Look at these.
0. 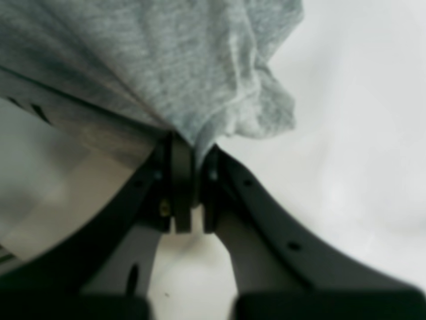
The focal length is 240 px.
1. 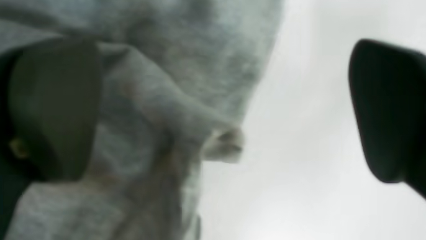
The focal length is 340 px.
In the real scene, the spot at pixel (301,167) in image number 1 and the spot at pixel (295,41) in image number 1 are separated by 0.08 m, point to point.
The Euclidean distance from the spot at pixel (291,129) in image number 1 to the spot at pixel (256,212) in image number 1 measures 0.06 m.
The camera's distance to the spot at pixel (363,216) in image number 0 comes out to 0.15 m.
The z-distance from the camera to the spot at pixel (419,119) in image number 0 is 0.15 m.
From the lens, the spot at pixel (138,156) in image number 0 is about 0.12 m away.
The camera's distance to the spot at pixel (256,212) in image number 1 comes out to 0.21 m.
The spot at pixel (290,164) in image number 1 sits 0.22 m from the camera.
